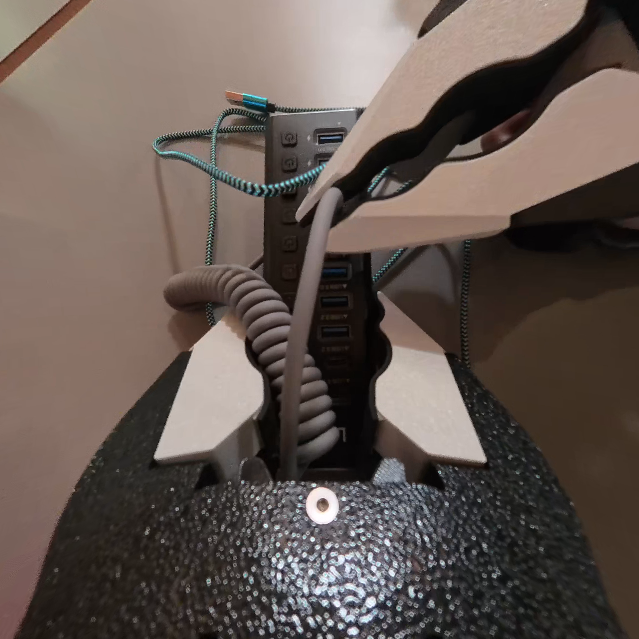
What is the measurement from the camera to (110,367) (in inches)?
6.02

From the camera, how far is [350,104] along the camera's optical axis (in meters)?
0.195

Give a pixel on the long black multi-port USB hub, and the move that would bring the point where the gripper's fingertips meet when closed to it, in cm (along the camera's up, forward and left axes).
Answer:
(337, 311), offset (-1.2, -3.3, -0.8)

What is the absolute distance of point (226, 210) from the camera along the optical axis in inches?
6.96

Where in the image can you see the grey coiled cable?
(273, 331)

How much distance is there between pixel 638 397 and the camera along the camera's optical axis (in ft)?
0.435

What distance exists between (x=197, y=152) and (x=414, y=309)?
0.185 m

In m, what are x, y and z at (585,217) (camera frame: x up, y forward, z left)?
(0.027, 0.071, -0.071)

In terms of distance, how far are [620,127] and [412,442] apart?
0.309 feet

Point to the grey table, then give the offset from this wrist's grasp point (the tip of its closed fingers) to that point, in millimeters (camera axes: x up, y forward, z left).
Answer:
[86, 207], offset (62, 32, 160)

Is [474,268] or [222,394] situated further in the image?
[474,268]

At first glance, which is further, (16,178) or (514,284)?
(16,178)

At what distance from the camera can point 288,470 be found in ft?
0.265

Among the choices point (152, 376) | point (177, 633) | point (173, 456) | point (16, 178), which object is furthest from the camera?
point (16, 178)

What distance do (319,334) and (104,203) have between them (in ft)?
0.601

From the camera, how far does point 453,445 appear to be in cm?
6.4

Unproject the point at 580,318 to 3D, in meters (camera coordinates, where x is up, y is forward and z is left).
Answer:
(0.000, 0.145, -0.141)

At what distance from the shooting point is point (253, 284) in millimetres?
101

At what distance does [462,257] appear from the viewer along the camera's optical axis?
0.519 ft

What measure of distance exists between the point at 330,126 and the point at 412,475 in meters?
0.153
